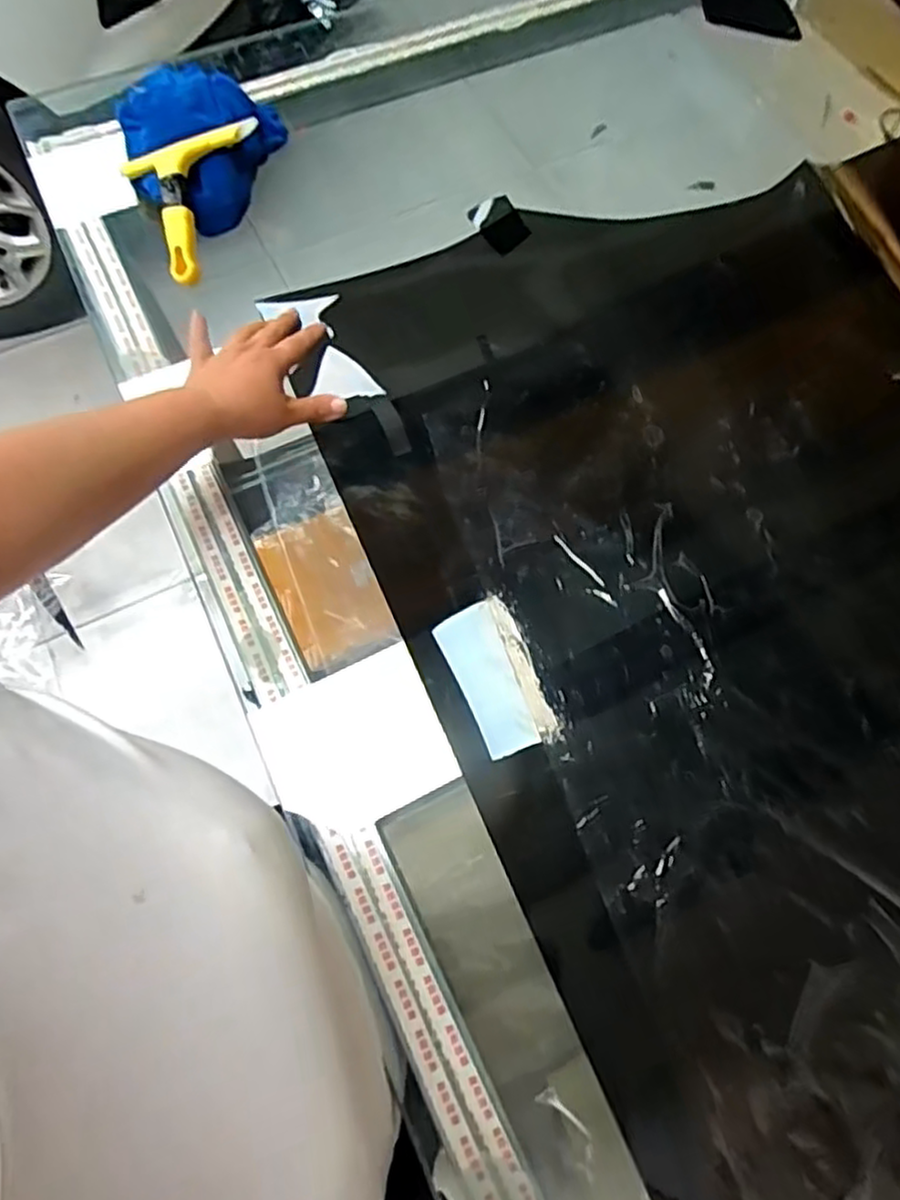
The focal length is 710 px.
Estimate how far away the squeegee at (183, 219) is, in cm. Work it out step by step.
Edge pixels: (124, 175), (258, 124)
Real size ≈ 12.8 cm
Size in pixels = √((258 - 124)² + (175 - 124)²) = 143 px
Depth = focal length · real size / size in pixels = 710 · 12.8 / 143 = 63.6 cm
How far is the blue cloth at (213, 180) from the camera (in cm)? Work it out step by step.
Edge pixels: (119, 100), (255, 182)
Real size ≈ 15.3 cm
Size in pixels = √((255 - 119)² + (182 - 100)²) = 159 px
Depth = focal length · real size / size in pixels = 710 · 15.3 / 159 = 68.3 cm
